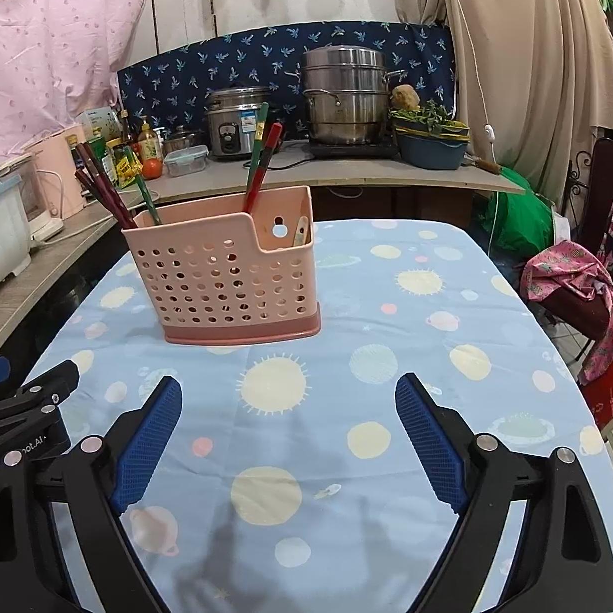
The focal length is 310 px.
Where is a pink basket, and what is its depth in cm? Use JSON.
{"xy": [221, 279], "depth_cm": 29.3}
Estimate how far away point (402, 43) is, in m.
0.869
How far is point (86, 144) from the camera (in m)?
0.221
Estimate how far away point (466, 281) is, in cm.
38.2
